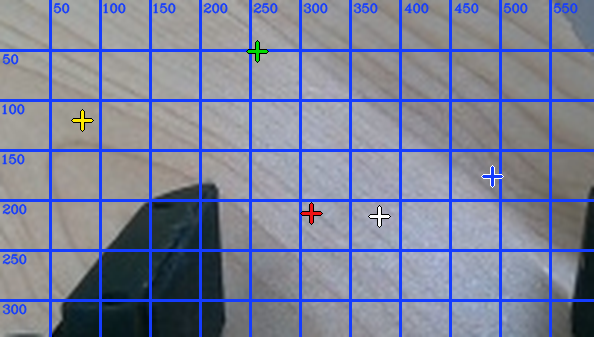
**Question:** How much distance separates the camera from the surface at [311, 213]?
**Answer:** 116 millimeters.

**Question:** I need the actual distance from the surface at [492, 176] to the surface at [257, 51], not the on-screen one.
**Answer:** 52 millimeters.

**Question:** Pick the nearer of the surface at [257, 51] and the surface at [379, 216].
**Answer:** The surface at [379, 216].

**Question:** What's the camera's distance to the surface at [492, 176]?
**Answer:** 118 millimeters.

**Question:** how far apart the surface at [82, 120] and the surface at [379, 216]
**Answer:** 58 millimeters.

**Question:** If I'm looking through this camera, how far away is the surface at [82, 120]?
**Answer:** 129 millimeters.

